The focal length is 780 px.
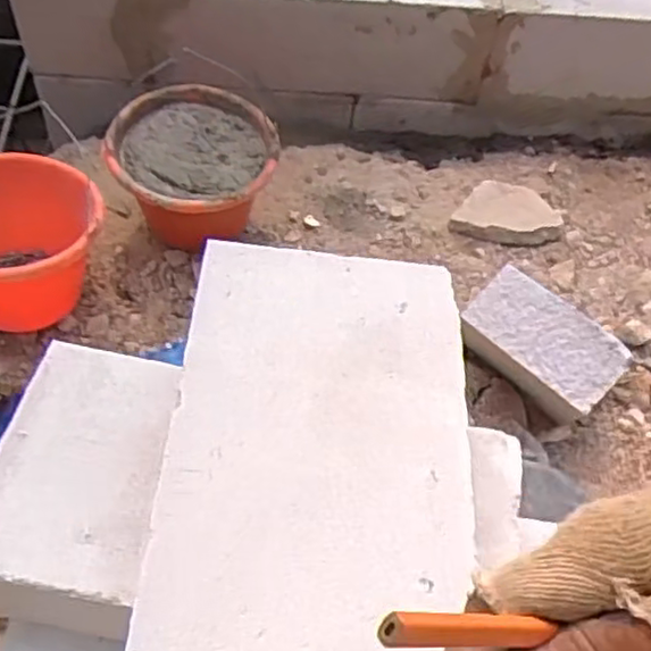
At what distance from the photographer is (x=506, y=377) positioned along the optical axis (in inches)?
43.61

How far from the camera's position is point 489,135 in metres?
1.52

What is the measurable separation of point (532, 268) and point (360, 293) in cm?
74.1

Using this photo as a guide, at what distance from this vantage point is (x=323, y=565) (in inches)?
18.44

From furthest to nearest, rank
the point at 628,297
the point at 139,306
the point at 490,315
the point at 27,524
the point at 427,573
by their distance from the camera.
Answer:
the point at 628,297 > the point at 139,306 > the point at 490,315 > the point at 27,524 > the point at 427,573

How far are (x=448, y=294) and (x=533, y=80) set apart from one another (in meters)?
0.96

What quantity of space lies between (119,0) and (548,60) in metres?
0.75

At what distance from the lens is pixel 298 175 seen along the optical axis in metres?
1.33

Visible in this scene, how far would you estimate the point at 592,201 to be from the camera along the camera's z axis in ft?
4.48

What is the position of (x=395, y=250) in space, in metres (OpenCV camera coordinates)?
(0.112, -0.119, 1.240)

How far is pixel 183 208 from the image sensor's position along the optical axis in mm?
1067

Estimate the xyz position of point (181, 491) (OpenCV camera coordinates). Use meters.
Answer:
(-0.090, 0.104, 0.485)

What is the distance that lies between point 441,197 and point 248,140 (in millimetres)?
357

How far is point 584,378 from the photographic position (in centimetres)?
97.2

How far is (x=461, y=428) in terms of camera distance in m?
0.53

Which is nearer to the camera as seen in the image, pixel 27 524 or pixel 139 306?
pixel 27 524

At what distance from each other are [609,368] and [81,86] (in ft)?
3.45

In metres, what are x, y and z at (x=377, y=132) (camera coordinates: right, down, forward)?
(0.101, -0.373, 1.504)

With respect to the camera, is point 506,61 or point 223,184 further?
point 506,61

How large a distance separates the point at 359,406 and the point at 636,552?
0.28 meters

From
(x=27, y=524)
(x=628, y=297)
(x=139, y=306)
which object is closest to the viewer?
(x=27, y=524)

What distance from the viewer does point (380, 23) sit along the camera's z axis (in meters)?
1.31

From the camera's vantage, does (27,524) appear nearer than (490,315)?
Yes
